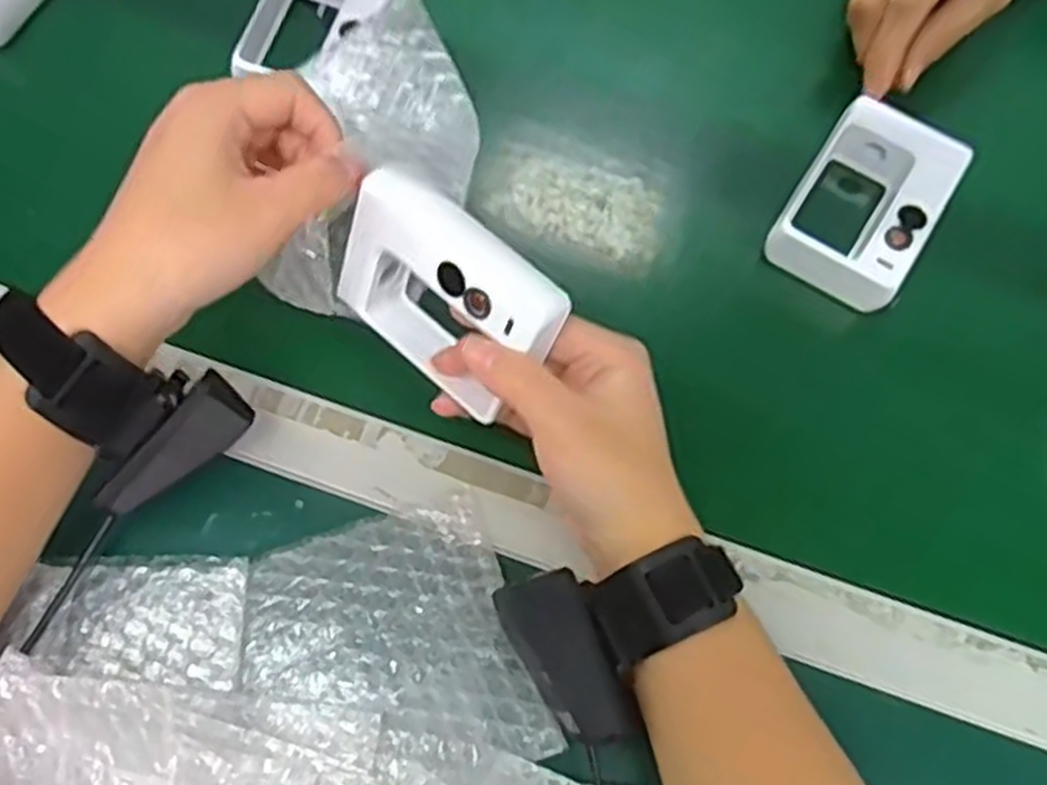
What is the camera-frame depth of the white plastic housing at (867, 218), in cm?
43.8
